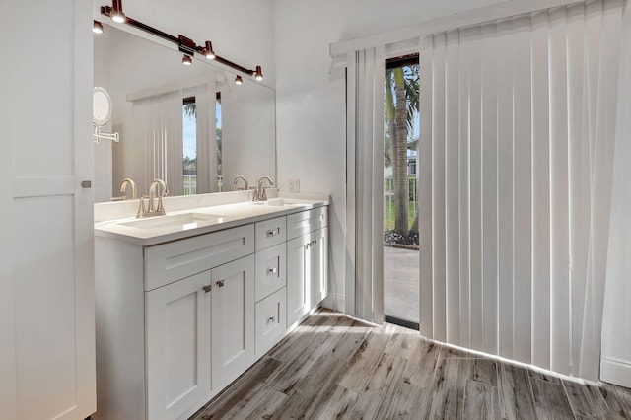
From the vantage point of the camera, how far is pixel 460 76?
1.92 m

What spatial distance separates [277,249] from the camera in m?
1.95

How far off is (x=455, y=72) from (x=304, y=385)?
2047 mm

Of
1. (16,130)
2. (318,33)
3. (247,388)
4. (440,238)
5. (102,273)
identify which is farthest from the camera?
(318,33)

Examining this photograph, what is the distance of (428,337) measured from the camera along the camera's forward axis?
7.06ft

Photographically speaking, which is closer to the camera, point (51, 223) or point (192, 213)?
point (51, 223)

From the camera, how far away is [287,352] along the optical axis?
201cm

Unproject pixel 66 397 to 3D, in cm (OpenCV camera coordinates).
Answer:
(-94, 71, 117)

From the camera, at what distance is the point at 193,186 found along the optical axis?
2.11 metres

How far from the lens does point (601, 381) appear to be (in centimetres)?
172

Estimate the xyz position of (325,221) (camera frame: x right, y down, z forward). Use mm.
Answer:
(85, 93, 2547)

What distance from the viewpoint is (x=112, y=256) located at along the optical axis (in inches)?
50.4

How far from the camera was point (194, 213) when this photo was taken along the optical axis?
188 centimetres

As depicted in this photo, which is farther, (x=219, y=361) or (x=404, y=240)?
(x=404, y=240)

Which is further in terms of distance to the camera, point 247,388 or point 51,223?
point 247,388

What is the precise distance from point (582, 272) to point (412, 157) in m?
1.19

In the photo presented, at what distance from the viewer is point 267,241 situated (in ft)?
6.10

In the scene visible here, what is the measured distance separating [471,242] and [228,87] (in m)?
2.02

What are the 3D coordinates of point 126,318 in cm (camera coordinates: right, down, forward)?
(-75, 43, 124)

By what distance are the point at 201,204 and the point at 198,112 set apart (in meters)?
0.62

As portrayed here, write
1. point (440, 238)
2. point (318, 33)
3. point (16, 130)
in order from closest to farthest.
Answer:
point (16, 130) → point (440, 238) → point (318, 33)

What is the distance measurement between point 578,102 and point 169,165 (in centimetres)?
233

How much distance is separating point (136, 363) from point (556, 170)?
7.35ft
